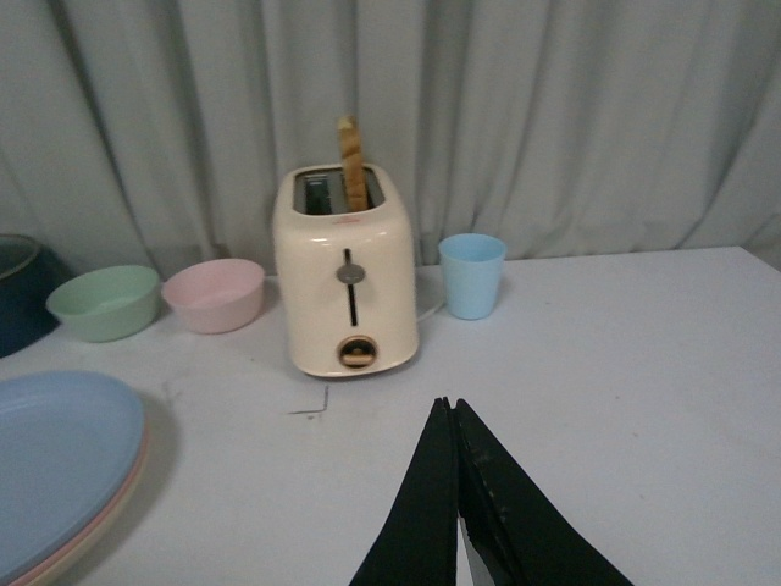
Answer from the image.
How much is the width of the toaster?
~12.7 centimetres
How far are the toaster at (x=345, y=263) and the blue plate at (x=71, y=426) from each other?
~29.4 centimetres
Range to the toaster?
~41.8 centimetres
